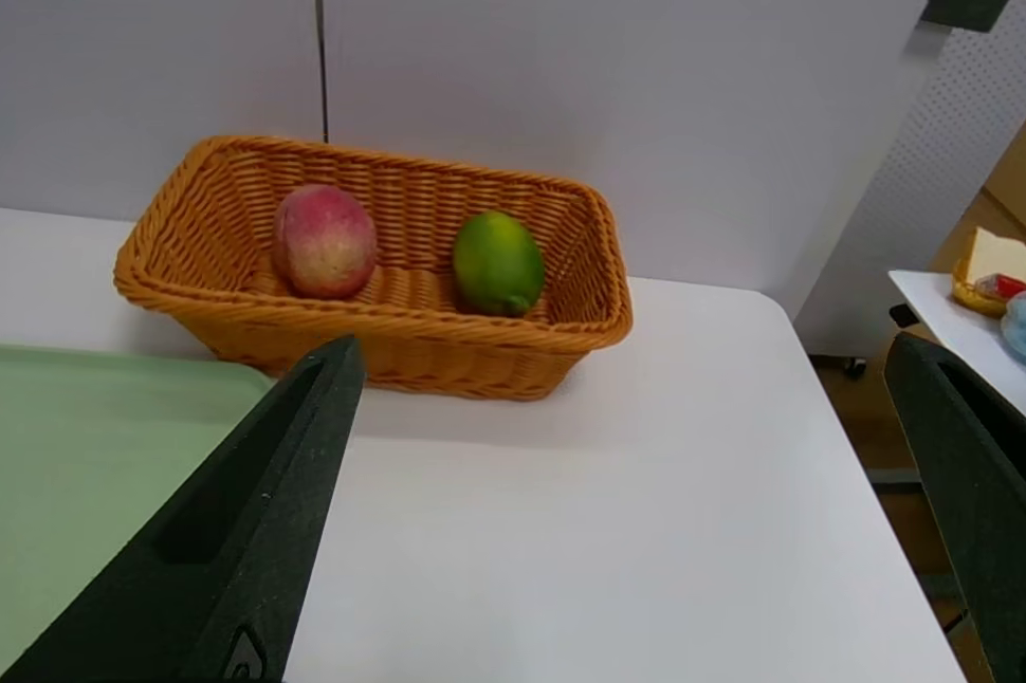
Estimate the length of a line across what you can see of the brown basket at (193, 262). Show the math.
True size ≈ 29.6 cm
Opposite edges: (129, 237), (630, 300)
Apparent size = √((630 − 129)² + (300 − 237)²) = 505 px
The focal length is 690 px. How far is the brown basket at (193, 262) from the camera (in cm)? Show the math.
Depth = focal length × true size ÷ apparent size = 690 × 29.6 ÷ 505 = 40.4 cm
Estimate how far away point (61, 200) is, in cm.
52.8
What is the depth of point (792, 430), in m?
0.515
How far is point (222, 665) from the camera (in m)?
0.074
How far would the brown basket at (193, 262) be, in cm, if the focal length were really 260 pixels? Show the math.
Depth = focal length × true size ÷ apparent size = 260 × 29.6 ÷ 505 = 15.2 cm
